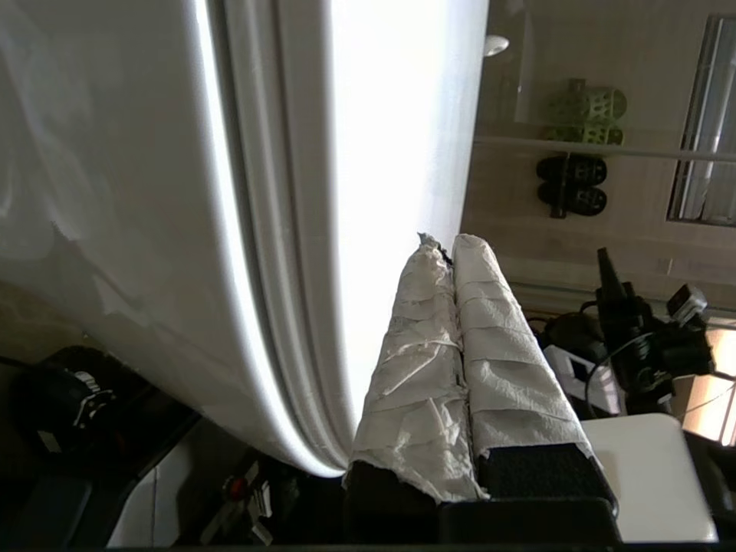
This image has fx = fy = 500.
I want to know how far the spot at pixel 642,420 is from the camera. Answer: approx. 42.7 centimeters
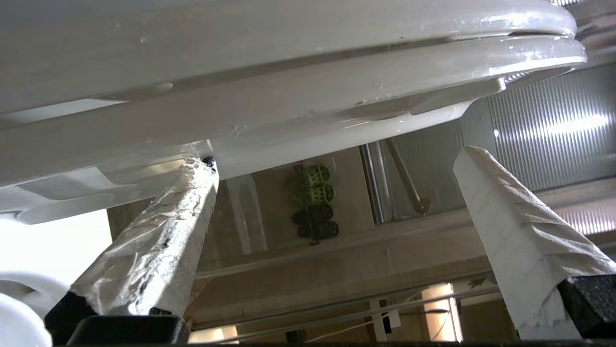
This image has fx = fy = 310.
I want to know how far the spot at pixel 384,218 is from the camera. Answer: approx. 177.1 centimeters
